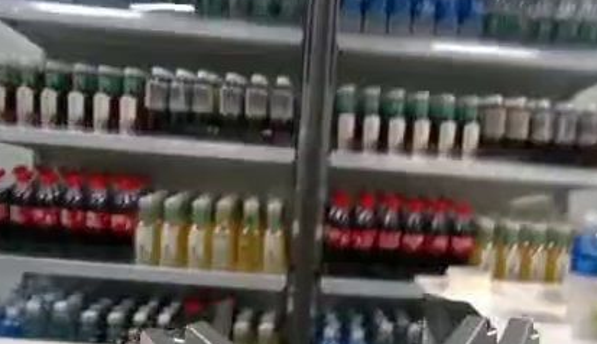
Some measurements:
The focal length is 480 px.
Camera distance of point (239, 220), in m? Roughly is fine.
About 1.40 m.

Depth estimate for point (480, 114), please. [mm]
I'd estimate 1405 mm.

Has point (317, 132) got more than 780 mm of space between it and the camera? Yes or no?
Yes.

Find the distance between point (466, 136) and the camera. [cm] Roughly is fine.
The depth is 139 cm.

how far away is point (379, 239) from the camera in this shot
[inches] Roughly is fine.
It's 54 in away.

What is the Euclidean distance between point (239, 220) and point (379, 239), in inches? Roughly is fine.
roughly 16 in

